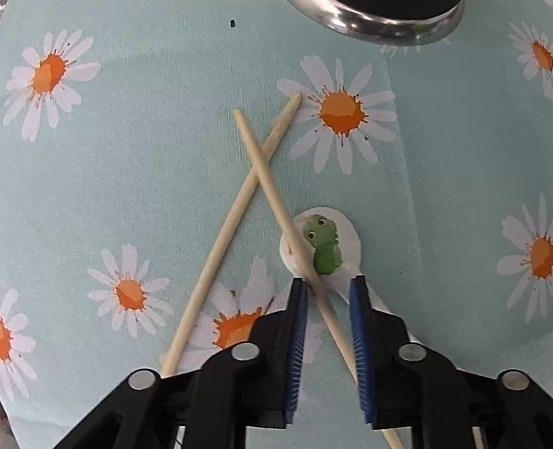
Q: Checking: how far is pixel x=465, y=166 from pixel x=82, y=184 (mm)?
A: 175 mm.
Q: the depth at pixel x=536, y=97 (mm)?
A: 147 mm.
Q: Distance of pixel x=465, y=166 from the lens (mm)?
A: 140 mm.
Q: Give me the range from the camera to pixel x=368, y=233. (in mm)
A: 136 mm.
